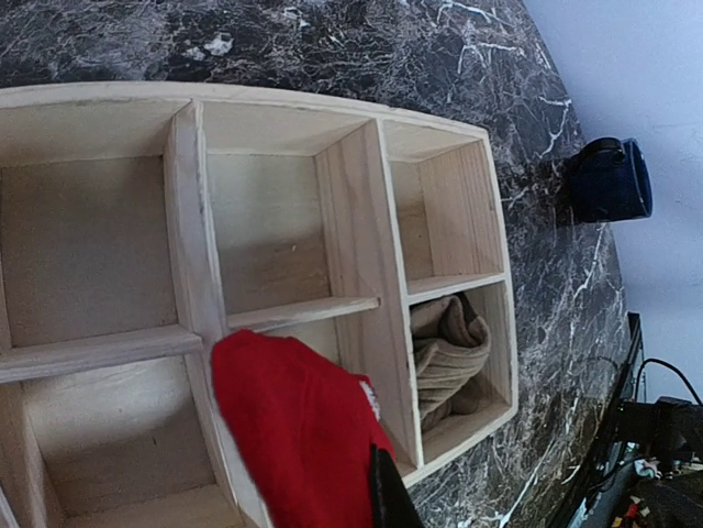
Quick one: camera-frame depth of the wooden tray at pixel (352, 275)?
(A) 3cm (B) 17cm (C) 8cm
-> (B) 17cm
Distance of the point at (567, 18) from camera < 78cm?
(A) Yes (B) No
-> (A) Yes
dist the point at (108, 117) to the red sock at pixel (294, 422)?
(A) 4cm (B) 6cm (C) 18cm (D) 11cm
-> (D) 11cm
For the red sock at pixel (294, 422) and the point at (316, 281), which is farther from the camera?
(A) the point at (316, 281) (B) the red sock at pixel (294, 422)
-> (A) the point at (316, 281)
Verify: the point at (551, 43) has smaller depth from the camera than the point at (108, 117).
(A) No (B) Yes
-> (A) No
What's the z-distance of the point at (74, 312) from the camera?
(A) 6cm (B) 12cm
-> (B) 12cm
